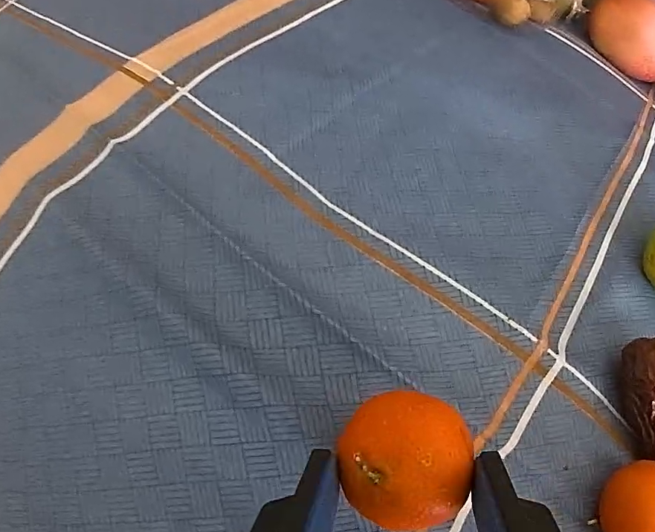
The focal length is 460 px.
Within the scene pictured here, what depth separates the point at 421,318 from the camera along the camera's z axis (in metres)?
0.160

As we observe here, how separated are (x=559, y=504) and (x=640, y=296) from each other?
0.346ft

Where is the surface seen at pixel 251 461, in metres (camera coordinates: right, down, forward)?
(-0.025, 0.060, 0.133)

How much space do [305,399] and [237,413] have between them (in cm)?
2.3

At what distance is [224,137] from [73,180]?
6.9 centimetres

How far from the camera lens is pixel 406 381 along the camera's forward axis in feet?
0.484

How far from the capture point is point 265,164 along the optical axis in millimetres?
183

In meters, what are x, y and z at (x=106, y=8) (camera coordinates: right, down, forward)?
(-0.145, -0.168, 0.233)

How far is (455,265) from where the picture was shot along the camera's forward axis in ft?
0.560

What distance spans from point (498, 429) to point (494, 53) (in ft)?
0.694

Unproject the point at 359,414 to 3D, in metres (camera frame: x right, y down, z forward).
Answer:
(0.008, 0.039, 0.114)

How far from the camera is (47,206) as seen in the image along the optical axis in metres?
0.168

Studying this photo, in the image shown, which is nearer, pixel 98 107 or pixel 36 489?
pixel 36 489

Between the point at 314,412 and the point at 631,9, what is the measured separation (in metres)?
0.316

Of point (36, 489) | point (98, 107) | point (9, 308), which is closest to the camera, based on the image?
point (36, 489)

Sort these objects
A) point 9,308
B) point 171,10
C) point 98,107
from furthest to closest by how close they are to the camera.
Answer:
1. point 171,10
2. point 98,107
3. point 9,308

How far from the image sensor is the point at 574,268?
0.578ft

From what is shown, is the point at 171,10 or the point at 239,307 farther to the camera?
the point at 171,10

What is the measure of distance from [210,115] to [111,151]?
0.152 feet

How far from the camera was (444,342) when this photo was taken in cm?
15.6

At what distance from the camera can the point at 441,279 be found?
0.167 metres

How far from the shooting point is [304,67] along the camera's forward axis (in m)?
0.213
